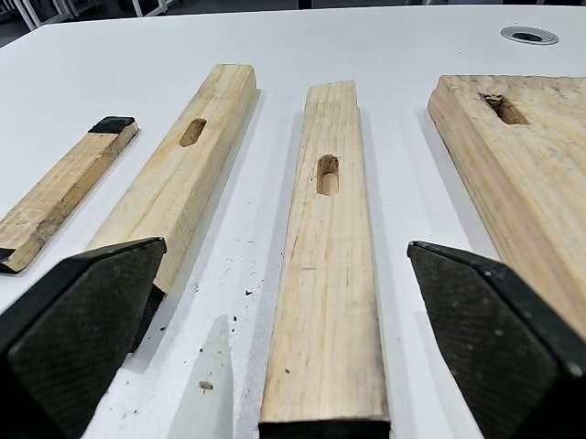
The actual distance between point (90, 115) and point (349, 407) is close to 30.0 cm.
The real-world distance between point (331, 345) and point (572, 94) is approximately 22.3 cm.
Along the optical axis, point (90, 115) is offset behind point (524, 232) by 12.9 cm.
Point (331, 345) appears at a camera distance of 8.8 cm.
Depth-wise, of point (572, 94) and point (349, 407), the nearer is point (349, 407).
